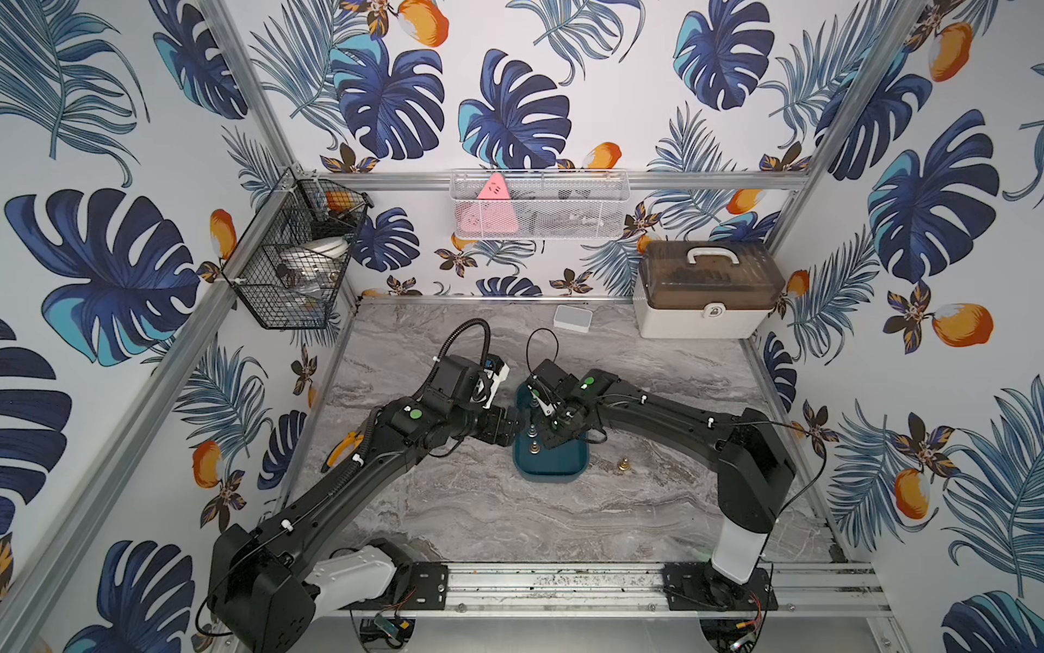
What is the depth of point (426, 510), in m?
0.856
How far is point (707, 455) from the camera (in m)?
0.505
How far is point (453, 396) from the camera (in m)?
0.603
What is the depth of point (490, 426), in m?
0.687
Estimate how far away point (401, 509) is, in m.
0.855
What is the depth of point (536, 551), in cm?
80.5
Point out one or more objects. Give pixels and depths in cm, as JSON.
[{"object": "small white square box", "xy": [575, 318], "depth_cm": 117.4}, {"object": "aluminium base rail", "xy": [501, 587], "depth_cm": 77.4}, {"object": "white box with brown lid", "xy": [676, 298], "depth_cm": 104.3}]
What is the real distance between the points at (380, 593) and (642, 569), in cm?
48.5
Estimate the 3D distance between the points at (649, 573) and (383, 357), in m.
0.818
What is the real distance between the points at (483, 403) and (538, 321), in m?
0.533
